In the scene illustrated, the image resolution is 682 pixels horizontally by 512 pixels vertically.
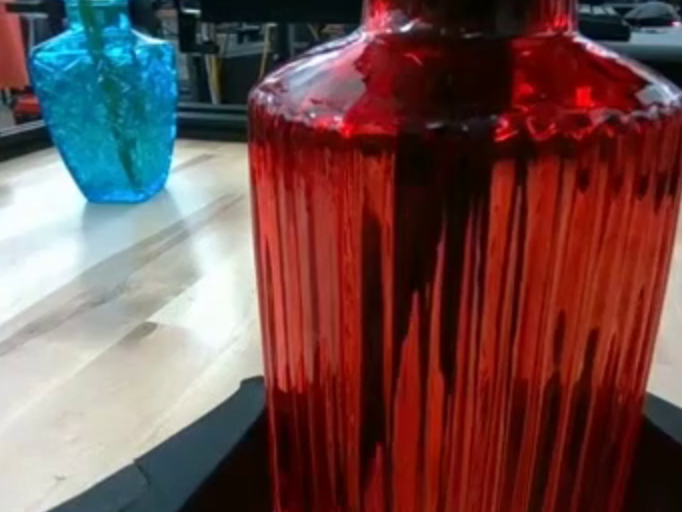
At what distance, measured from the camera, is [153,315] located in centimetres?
27.4

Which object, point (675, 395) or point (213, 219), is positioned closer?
point (675, 395)

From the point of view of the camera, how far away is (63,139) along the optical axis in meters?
0.408

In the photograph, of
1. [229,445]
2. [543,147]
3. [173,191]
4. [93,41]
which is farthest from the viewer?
[173,191]

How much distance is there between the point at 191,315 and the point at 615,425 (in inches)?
8.69

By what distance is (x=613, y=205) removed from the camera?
0.208 feet

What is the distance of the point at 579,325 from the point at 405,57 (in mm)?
33

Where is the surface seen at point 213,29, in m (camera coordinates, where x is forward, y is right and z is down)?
(0.982, -0.185, -0.331)

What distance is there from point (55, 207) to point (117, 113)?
0.240ft

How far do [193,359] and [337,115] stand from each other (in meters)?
0.190

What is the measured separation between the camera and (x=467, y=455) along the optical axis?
70 millimetres

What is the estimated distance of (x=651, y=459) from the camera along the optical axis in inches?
3.25

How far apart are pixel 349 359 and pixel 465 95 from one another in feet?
0.099

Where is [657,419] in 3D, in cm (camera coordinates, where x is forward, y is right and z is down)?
(8.4, 4.3, 2.2)

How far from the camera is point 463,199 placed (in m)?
0.061

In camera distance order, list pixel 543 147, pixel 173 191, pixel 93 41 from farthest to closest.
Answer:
pixel 173 191 → pixel 93 41 → pixel 543 147

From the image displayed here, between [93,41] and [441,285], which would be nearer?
[441,285]

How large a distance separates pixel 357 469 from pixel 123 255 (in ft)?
0.948

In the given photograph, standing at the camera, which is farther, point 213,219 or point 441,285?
point 213,219

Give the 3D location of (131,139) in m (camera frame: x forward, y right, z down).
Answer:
(0.413, -0.129, -0.071)

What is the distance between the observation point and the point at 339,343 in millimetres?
71

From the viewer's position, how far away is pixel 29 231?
379mm

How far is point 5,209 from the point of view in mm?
416
